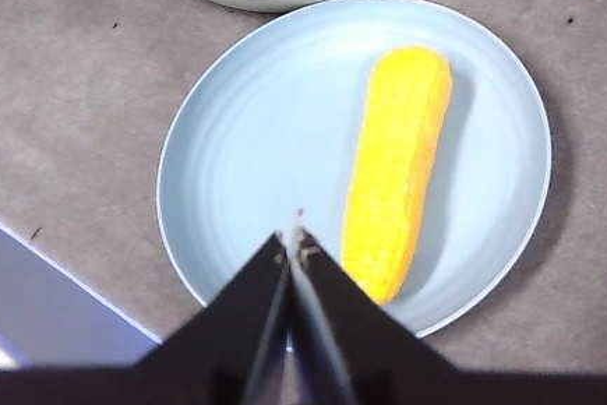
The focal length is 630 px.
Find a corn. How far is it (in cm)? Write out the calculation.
Pixel: (409, 85)
Edges: (355, 165), (427, 181)
Size in pixels = sqrt((427 - 355)^2 + (181 - 165)^2) = 74 px
True size: about 3.4 cm
Distance = focal length * true size / size in pixels = 630 * 3.4 / 74 = 28.9 cm
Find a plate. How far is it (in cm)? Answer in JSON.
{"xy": [263, 133], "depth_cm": 36.1}
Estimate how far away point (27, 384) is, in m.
0.056
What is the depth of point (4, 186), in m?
0.404
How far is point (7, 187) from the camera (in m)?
0.402
